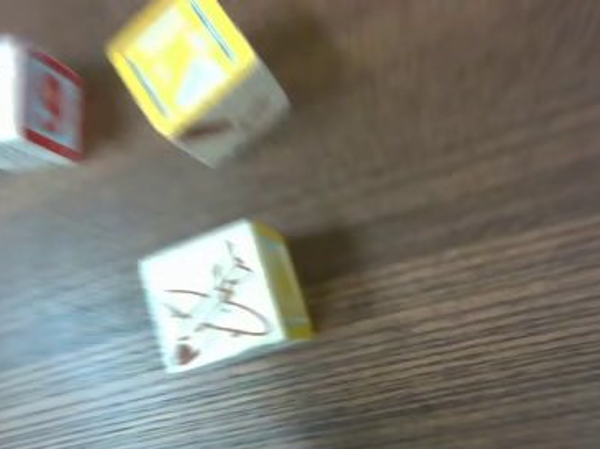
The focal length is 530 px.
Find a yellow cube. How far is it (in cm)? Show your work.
Position in the image: (207, 92)
Opposite edges: (146, 113), (245, 40)
Span in pixels = √((245 − 146)² + (113 − 40)²) = 123 px
True span ≈ 3.0 cm
Distance from the camera = focal length × true span / span in pixels = 530 × 3.0 / 123 = 12.9 cm
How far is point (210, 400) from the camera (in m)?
0.158
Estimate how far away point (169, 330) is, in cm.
13.0
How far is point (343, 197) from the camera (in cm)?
14.6
